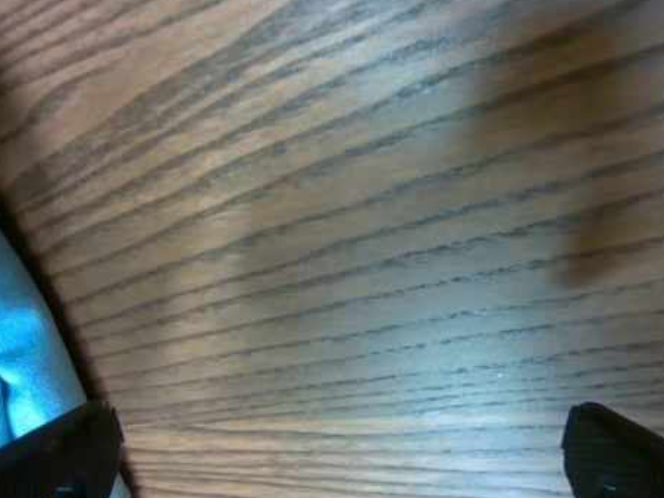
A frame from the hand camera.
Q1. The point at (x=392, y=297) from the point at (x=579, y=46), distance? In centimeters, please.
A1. 7.2 cm

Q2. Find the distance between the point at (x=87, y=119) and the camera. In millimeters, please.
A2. 134 mm

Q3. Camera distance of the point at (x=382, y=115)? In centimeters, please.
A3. 11.0 cm

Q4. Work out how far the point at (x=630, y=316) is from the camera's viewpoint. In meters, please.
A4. 0.113 m

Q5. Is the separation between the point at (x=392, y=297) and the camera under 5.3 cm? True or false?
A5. false

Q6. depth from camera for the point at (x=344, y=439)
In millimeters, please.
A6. 156 mm

